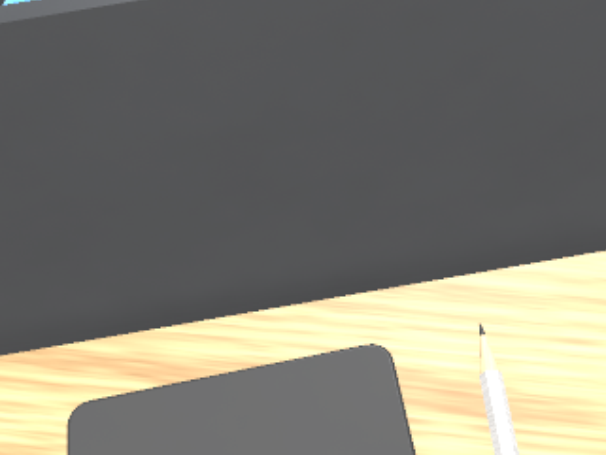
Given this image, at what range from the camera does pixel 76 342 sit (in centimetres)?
45.6

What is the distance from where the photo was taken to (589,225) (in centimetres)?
42.5

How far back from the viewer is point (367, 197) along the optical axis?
14.90 inches

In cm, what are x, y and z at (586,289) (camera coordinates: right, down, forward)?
(14.4, 3.2, 44.0)

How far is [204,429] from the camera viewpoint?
1.364 feet

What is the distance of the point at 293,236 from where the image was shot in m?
0.398

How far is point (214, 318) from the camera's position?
0.454 metres

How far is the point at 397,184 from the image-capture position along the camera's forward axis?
373 mm

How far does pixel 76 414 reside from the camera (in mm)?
427

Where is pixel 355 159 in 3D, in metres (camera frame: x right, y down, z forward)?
(0.022, -0.028, 0.354)

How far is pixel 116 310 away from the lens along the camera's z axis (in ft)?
1.423
